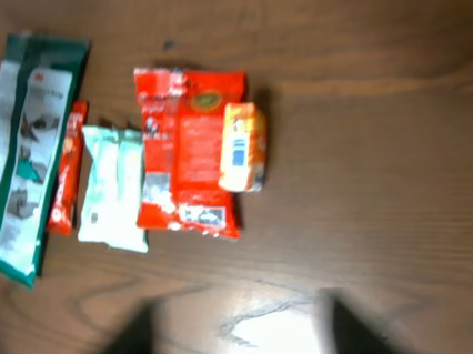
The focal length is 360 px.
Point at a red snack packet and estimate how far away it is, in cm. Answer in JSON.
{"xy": [185, 97], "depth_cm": 35.0}
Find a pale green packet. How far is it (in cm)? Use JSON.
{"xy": [114, 144], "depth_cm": 37.5}
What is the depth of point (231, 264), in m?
0.360
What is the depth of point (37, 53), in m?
0.434
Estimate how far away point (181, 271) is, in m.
0.379
